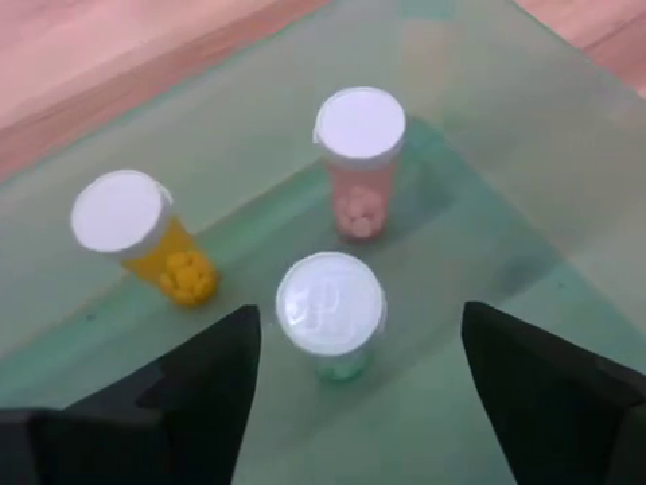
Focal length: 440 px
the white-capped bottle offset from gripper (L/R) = Left by 0.7 cm.
